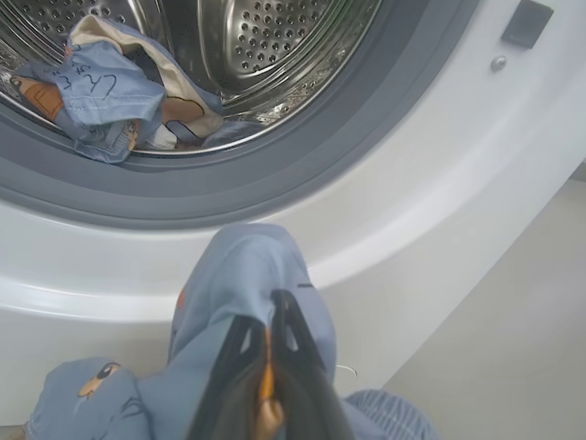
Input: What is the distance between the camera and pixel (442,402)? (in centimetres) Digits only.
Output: 55.8
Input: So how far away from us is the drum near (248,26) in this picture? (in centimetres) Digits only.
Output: 51.7
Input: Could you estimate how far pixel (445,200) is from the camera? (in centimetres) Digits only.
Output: 28.2
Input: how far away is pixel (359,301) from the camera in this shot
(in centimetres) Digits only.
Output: 33.4
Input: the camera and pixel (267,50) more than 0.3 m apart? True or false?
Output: True
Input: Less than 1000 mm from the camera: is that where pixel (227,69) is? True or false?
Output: True
